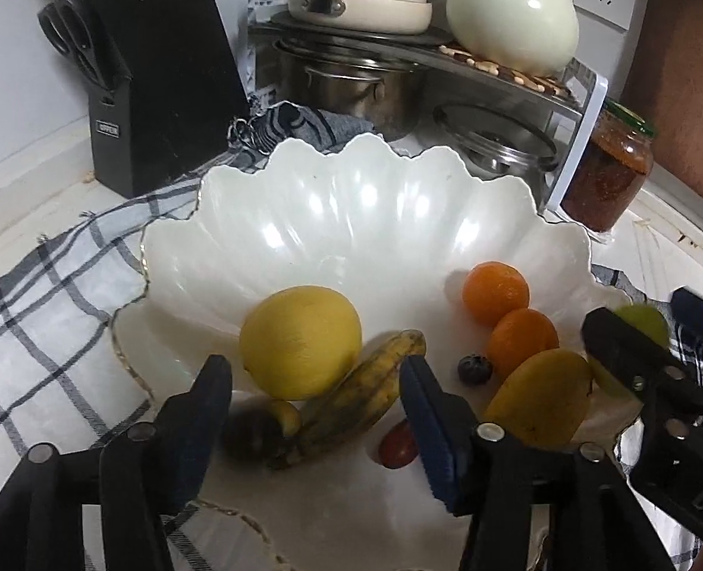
Q1. Looking at this photo, would you say pixel [388, 122] is nearer to the camera than pixel [540, 68]? (yes/no)
A1. No

Q2. What's the distance from my viewpoint to pixel [285, 26] (mm)?
A2. ~330 mm

Q3. At what distance from the camera does pixel [275, 391] appear (mm)?
A3. ~162 mm

Q4. What's the distance between pixel [285, 26] and pixel [388, 122] (mm)?
A4. ~165 mm

Q5. Please tell me the depth of pixel [457, 382] as seen from the camera. Measure in mm.
A5. ~206 mm

